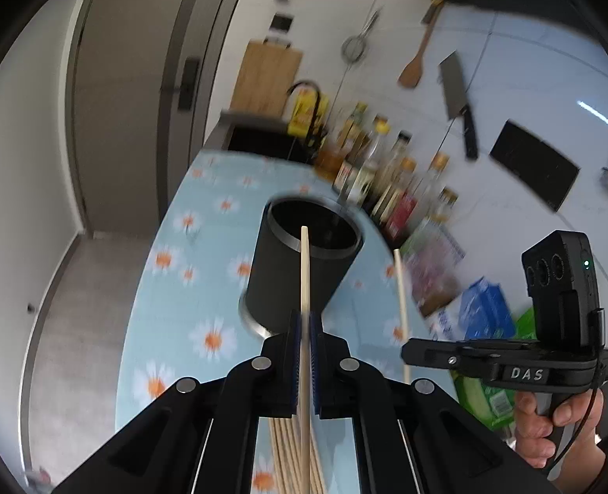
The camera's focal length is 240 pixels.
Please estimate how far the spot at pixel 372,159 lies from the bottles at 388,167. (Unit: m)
about 0.047 m

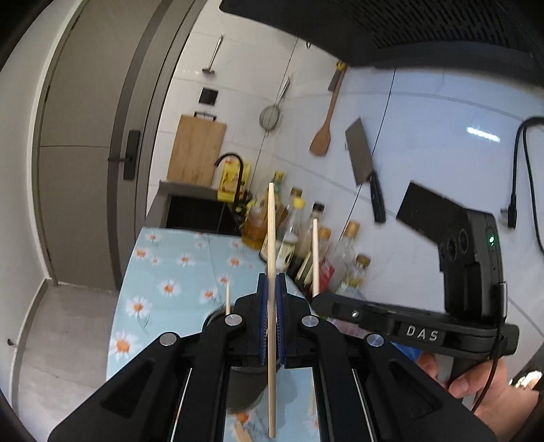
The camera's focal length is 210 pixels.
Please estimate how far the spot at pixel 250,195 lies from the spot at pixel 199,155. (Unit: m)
about 0.364 m

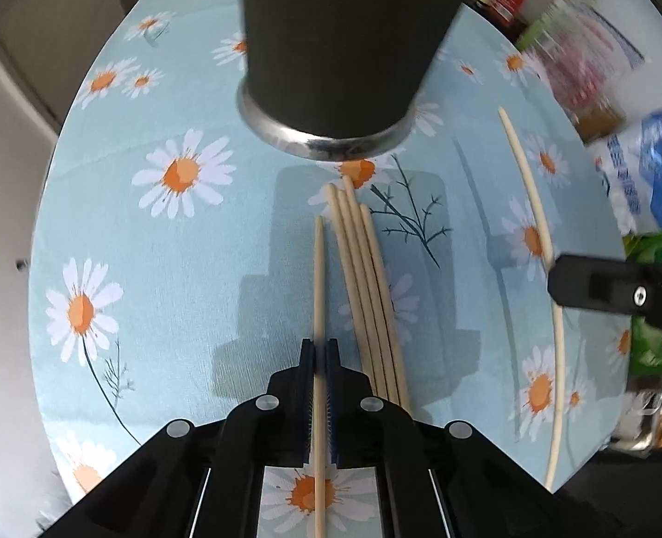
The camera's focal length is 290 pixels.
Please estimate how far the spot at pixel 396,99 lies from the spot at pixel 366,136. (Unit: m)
about 0.030 m

